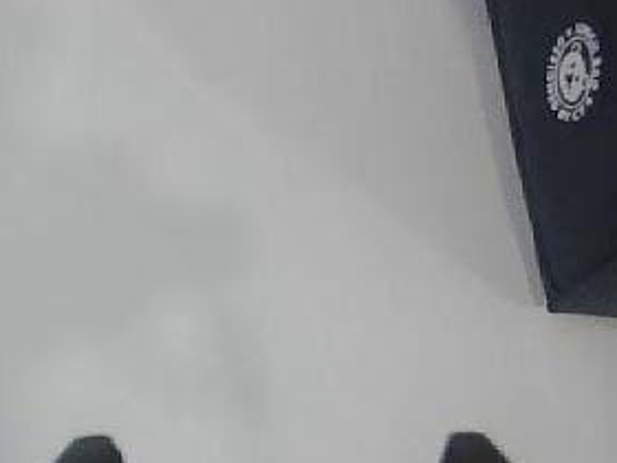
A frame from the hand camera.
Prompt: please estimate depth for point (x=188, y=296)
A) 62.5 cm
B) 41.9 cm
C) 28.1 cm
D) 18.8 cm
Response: B

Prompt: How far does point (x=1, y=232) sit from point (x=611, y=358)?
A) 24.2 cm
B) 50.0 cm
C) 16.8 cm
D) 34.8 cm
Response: A

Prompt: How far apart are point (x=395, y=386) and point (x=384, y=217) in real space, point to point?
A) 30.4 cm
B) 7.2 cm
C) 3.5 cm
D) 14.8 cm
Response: B

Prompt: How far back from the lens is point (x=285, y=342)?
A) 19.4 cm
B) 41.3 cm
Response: B

